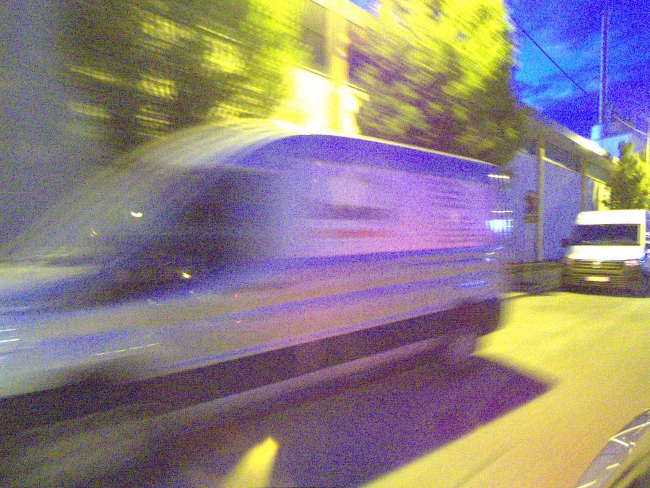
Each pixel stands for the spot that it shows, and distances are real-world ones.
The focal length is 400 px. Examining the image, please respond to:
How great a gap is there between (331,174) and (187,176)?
4.09ft

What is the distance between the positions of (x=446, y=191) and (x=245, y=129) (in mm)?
2407

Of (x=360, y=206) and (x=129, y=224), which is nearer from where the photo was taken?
(x=129, y=224)

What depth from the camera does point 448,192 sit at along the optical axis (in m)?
4.37

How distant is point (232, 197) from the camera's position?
2.70m

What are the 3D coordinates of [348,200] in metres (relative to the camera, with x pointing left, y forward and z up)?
(-0.19, 3.42, 0.35)

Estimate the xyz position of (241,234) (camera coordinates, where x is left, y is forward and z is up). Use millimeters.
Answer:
(581, 2758, 60)

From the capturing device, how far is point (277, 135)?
2994 mm

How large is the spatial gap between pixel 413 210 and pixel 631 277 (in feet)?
35.6

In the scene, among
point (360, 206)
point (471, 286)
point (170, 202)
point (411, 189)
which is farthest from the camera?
point (471, 286)

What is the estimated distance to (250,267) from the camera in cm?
276

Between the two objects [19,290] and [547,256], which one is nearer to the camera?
[19,290]

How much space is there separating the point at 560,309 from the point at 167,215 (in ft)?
30.2

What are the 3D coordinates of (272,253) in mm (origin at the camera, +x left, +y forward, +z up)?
(382, 2912, -71)

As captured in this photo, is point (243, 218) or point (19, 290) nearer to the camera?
point (19, 290)

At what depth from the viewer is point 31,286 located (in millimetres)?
1988

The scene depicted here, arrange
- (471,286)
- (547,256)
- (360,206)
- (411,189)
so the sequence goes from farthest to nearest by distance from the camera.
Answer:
(547,256)
(471,286)
(411,189)
(360,206)

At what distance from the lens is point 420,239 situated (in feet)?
13.2

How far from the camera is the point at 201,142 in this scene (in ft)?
9.23

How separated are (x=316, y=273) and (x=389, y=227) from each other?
0.97m

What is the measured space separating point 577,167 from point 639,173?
211 inches

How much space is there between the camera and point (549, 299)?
10773 mm

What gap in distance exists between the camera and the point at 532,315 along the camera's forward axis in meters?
8.41
